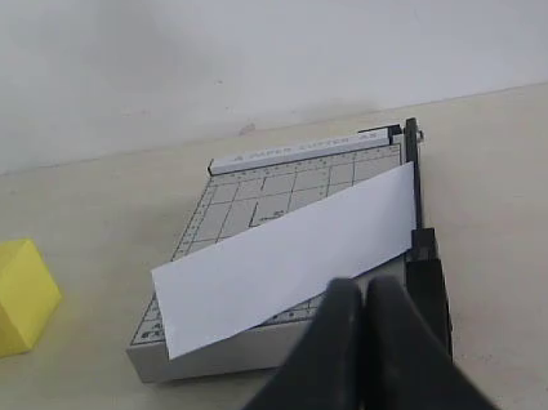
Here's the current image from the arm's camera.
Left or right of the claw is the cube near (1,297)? left
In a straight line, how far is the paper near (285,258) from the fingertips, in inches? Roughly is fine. It's 12 inches.
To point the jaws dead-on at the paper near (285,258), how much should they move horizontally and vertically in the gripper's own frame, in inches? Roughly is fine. It's 2 inches to the left and 6 inches down.
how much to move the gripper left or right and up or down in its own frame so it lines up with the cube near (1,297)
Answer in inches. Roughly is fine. In the gripper's own frame, pointing the fingers straight at the cube near (1,297) calls for a shift of 10 inches to the left and 7 inches down.
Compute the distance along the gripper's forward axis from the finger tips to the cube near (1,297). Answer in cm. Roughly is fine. 28 centimetres in the pointing direction.
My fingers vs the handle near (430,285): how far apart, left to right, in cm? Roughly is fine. Approximately 4 centimetres to the right.
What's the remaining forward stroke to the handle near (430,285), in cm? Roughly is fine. Around 20 centimetres to go.
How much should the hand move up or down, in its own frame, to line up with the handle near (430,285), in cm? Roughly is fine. Move 12 centimetres down.
